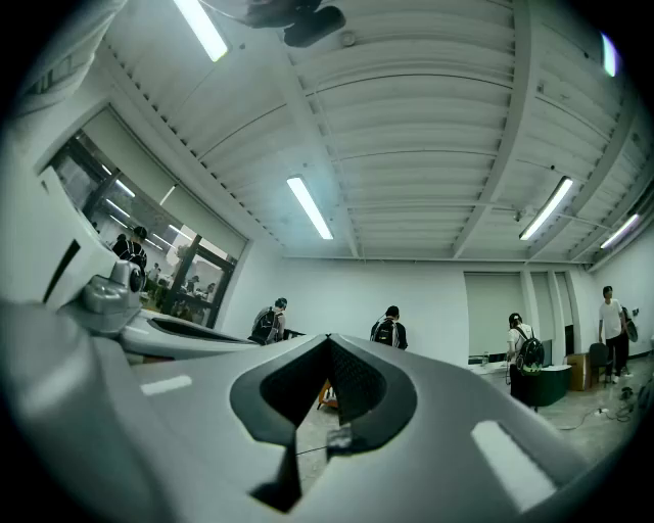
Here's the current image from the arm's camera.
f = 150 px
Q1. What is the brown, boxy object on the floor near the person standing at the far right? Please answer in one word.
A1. Box

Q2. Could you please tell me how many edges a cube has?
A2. A cube has 12 edges.

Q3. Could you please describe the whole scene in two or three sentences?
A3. A wide fisheye view shows a bright room with white walls, a ribbed white ceiling and long glowing lights. Several people stand around the room, some of them wearing backpacks, and there are windows on the left. A large pale grey structure with a dark-edged opening fills the foreground.

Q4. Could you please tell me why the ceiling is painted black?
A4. The ceiling is actually white, not black.

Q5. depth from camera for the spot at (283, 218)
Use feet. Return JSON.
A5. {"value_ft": 7.2}

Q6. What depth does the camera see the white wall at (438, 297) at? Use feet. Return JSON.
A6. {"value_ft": 7.6}

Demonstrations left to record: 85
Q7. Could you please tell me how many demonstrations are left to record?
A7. 85 demonstrations

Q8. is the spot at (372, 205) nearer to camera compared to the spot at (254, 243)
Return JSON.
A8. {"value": true}

